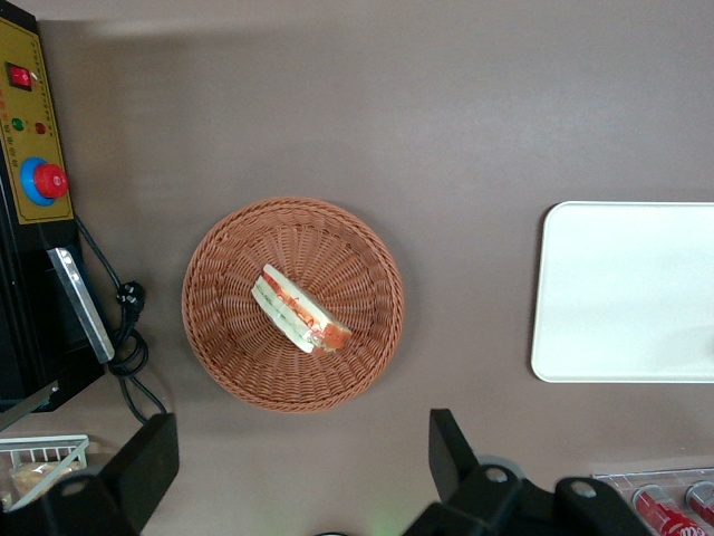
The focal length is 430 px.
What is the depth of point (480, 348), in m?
0.636
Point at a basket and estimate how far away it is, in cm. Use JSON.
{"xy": [223, 334], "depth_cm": 61.5}
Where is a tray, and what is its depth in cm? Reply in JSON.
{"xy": [625, 289], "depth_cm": 61.5}
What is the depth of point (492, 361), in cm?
63.9
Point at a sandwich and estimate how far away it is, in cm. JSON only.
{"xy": [300, 308], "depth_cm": 53.0}
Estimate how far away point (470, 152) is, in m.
0.584
